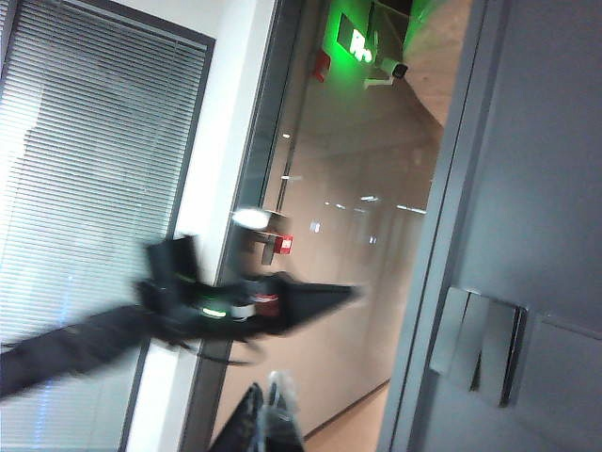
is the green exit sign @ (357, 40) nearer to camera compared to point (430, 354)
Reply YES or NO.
NO

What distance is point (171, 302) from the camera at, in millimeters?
433 mm

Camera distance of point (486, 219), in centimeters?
39.5 cm

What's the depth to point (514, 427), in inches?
13.0 in

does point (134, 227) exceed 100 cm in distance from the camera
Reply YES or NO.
YES

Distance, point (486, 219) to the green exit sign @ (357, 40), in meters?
1.759 m

